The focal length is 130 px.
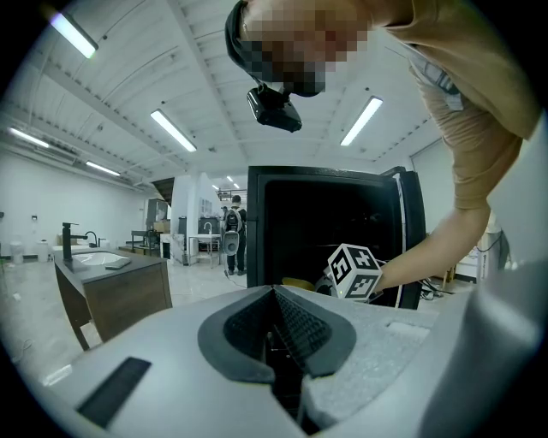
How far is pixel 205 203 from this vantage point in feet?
14.208

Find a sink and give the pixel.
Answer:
(96, 259)

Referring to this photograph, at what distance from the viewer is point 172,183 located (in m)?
4.146

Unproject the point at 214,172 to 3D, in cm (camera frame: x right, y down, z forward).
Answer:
(-196.0, -159.9, 396.0)

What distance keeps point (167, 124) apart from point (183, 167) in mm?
2184

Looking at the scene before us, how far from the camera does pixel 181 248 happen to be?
3282mm

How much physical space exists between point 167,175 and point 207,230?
8.625 feet

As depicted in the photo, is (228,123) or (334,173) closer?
(334,173)

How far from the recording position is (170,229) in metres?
3.700

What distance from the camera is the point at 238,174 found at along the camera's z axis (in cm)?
413.9

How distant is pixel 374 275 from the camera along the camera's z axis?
16.2 centimetres

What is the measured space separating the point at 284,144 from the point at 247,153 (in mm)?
1086

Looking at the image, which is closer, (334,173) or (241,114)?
(334,173)

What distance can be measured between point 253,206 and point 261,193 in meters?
0.033

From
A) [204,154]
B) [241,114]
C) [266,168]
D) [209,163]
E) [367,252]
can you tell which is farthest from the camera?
[209,163]

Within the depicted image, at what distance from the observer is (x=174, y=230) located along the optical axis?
12.305 feet

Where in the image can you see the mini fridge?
(330, 230)

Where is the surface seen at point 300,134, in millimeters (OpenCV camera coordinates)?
(654, -1995, 2652)

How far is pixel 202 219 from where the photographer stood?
375.6 cm
